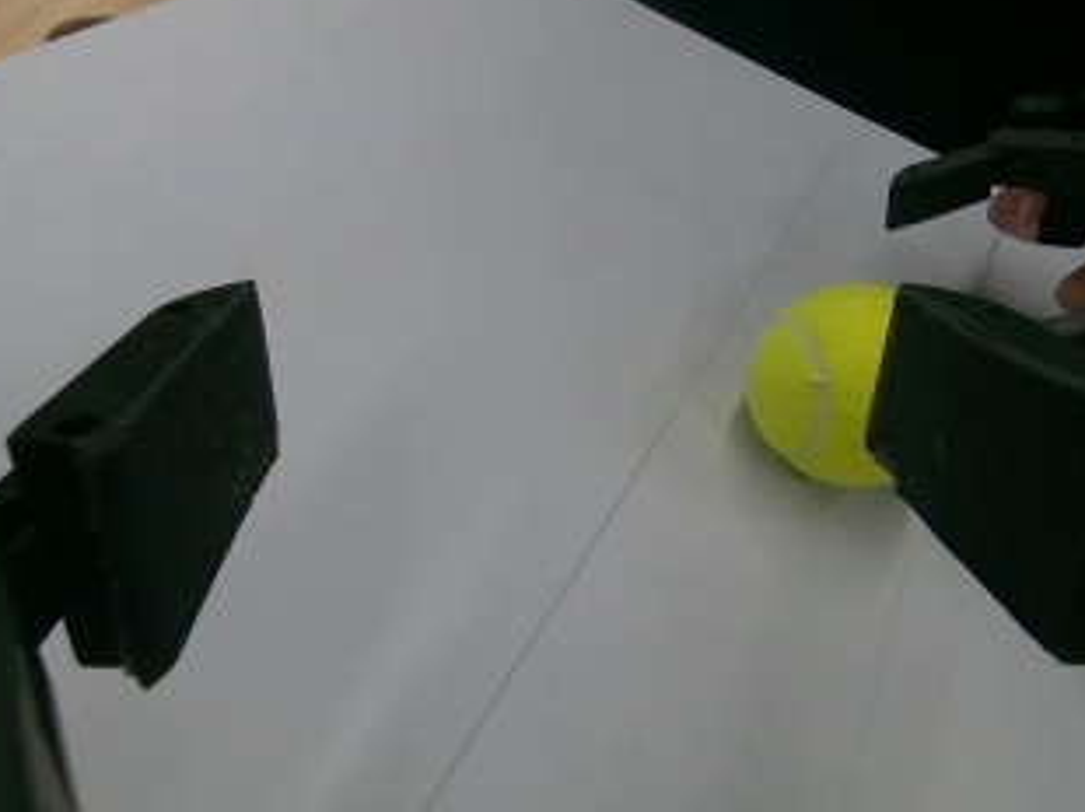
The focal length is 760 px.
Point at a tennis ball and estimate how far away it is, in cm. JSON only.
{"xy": [817, 355], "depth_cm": 22.8}
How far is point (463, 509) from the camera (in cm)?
22.7
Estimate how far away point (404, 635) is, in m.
0.199
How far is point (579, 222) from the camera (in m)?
0.324
